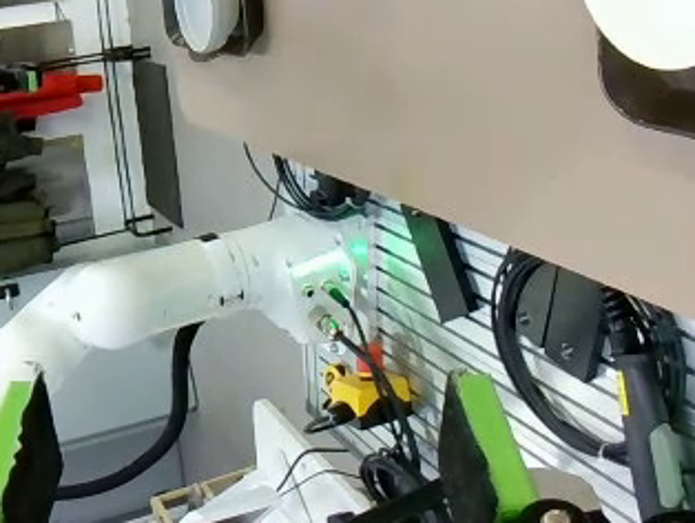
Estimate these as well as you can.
Say the depth of the surface at [310, 140]. [cm] A rough figure will do. Don't use digits.
Answer:
eighty-two centimetres
What's the distance to the surface at [313, 504] from the camera position (cm)? A rough figure will do. Don't use digits.
Answer:
one hundred twenty-three centimetres
What's the z-distance of the surface at [226, 349] from the camera (cm)? A rough figure will do. Don't use digits.
Answer:
three hundred ninety-six centimetres
The surface at [213, 433] — depth (cm)? A rough figure will do. Don't use digits.
Answer:
four hundred forty-nine centimetres
Which sits further from the lens, the surface at [437, 238] or the surface at [337, 490]?
Answer:
the surface at [337, 490]
distance from camera to the surface at [521, 222] (cm)? A rough figure will do. Don't use digits.
Answer:
fifty-seven centimetres
